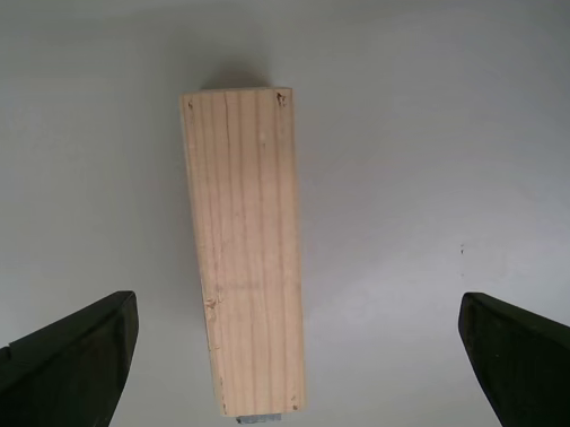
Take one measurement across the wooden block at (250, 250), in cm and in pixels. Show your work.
True size ≈ 3.4 cm
Edges: (198, 255), (298, 247)
Apparent size = sqrt((298 - 198)^2 + (255 - 247)^2) = 100 px
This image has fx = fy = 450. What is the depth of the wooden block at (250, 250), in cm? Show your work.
Depth = focal length * true size / apparent size = 450 * 3.4 / 100 = 15.3 cm
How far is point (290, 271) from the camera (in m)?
0.156
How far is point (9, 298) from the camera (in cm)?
22.0
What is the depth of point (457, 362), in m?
0.245
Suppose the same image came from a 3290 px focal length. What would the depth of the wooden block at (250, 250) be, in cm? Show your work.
Depth = focal length * true size / apparent size = 3290 * 3.4 / 100 = 111.9 cm
